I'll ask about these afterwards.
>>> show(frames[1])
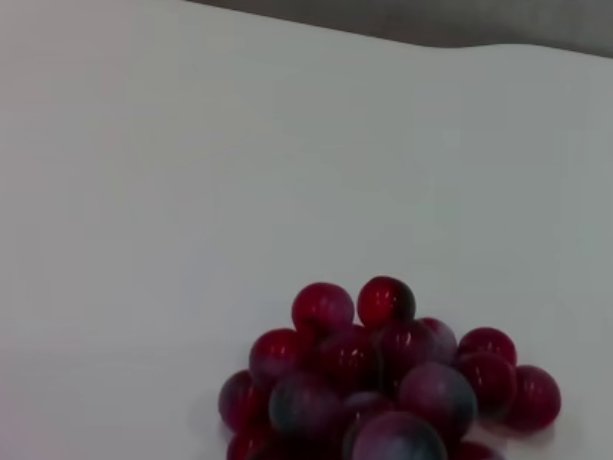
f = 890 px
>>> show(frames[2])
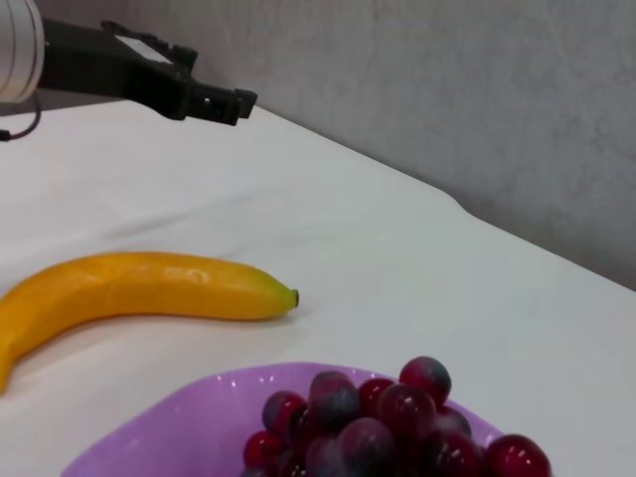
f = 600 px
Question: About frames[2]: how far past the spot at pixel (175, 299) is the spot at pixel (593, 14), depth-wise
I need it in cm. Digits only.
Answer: 12.2

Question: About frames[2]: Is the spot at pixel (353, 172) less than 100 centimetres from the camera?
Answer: Yes.

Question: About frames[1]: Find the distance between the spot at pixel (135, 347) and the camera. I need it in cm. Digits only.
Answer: 29.1

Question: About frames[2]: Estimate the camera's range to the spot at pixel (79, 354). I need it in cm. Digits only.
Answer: 35.5

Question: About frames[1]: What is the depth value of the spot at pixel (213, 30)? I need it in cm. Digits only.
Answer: 46.7

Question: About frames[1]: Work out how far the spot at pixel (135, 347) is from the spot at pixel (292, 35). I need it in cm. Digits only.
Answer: 23.1

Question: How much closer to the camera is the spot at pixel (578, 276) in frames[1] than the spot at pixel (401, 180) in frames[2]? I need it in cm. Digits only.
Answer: 32.7

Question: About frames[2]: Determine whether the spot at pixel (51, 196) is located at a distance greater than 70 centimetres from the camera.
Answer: No.

